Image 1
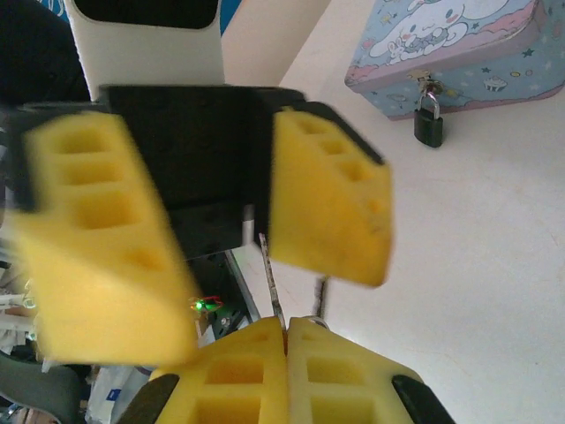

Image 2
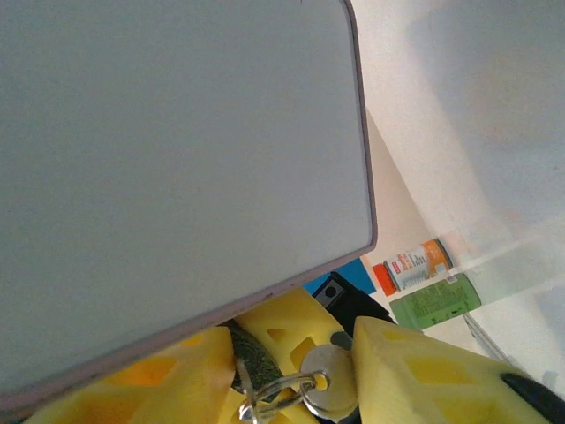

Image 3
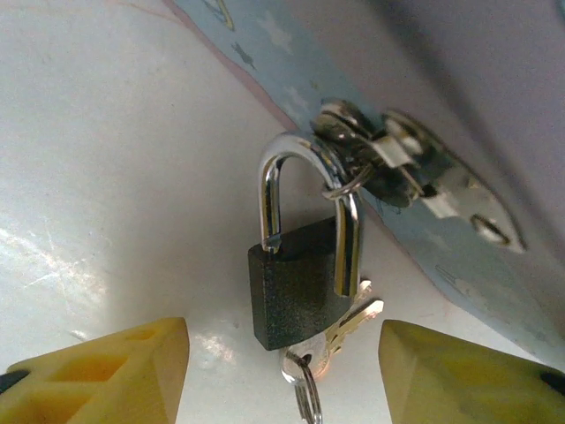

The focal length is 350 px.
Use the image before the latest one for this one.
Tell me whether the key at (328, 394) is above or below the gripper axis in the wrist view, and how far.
down: 0.014 metres
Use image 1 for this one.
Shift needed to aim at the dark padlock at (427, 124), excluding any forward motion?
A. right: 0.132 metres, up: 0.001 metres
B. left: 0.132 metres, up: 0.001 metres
A
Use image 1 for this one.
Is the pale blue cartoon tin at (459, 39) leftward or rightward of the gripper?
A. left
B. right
B
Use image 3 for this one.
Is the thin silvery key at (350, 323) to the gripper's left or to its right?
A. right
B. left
A
